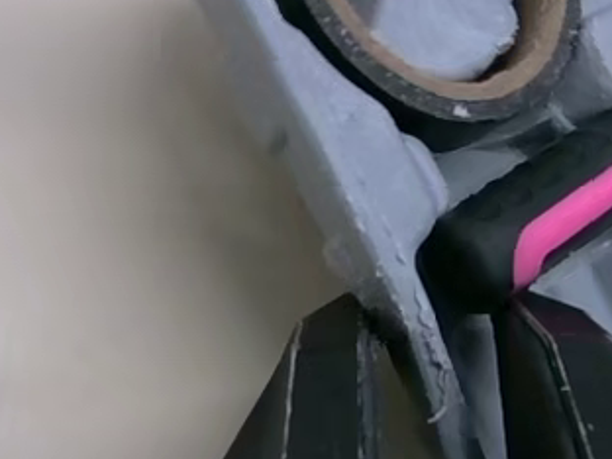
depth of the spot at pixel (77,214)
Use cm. 10.3cm.
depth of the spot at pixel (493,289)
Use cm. 8.2cm.
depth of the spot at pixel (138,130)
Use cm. 10.7cm.
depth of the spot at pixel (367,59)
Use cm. 8.5cm.
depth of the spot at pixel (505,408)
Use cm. 8.2cm.
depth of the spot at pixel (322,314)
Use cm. 8.1cm.
